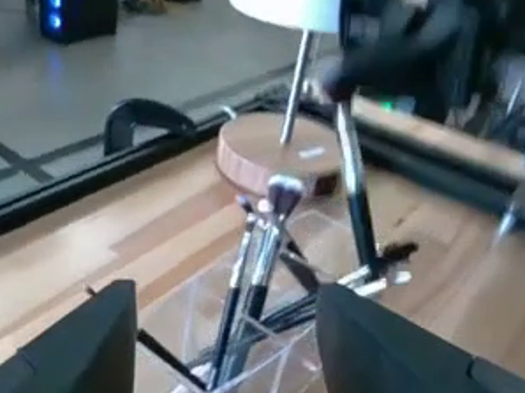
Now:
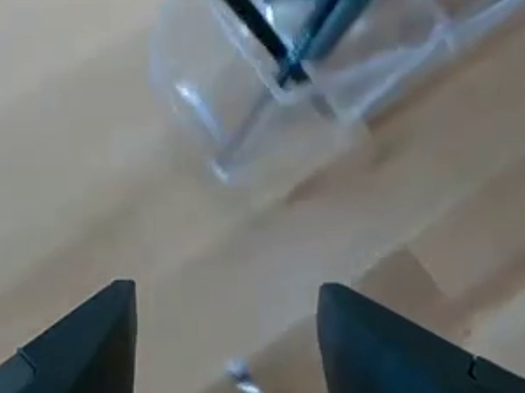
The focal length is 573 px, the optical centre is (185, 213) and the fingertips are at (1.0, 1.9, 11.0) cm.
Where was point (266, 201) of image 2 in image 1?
out of view
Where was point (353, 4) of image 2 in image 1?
[239, 356]
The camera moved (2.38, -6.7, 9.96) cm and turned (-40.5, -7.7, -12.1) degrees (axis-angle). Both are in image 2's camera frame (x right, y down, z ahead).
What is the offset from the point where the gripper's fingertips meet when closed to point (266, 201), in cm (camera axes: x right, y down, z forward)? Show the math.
In image 1: out of view, so can't triangulate
Depth by eye ≈ 22.4 cm
Right of the camera = (x − centre x) × depth / focal length = (266 − 185) × 22.4 / 573 = 3.2 cm
Down from the camera = (y − centre y) × depth / focal length = (201 − 213) × 22.4 / 573 = -0.5 cm
From the fingertips = (right, down, depth) − fingertips = (3.2, -0.5, 22.4) − (1.0, 1.9, 11.0) = (2.2, -2.4, 11.4) cm
Is that point where the fingertips would close? no
